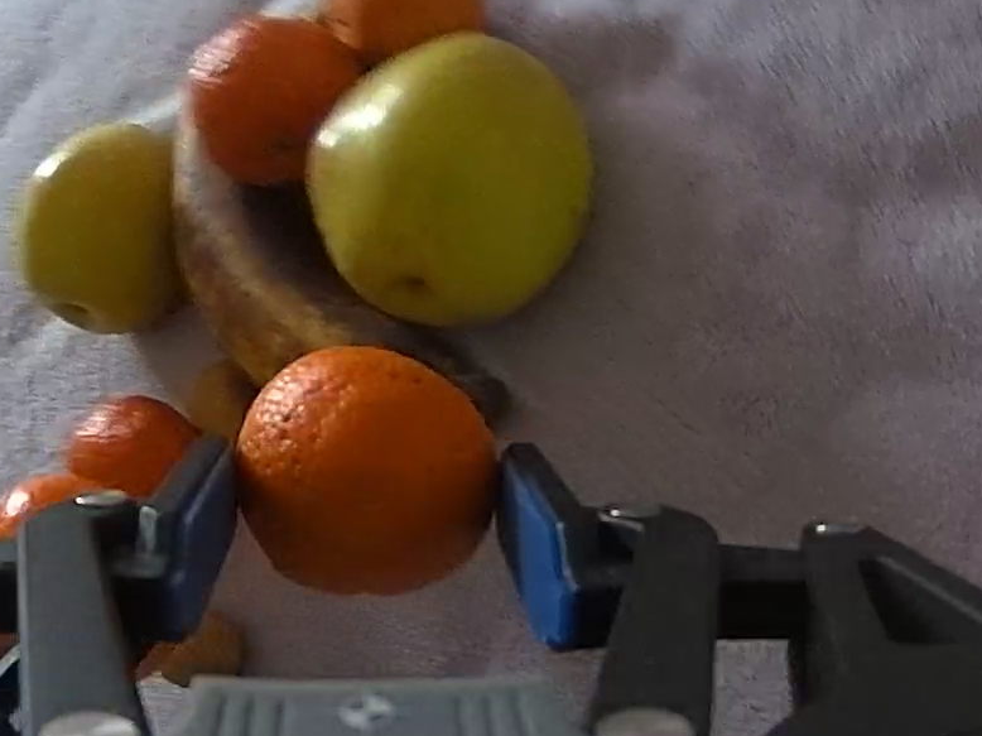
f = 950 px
- I'm about to grab the yellow apple near (449, 173). How wide is it?
- Approximately 6.5 cm.
- How far away does the yellow apple near (449, 173) sit from the point where this was shot?
- 19.8 cm, roughly.
- please estimate depth for the banana near (260, 275)
- 24.8 cm, roughly.
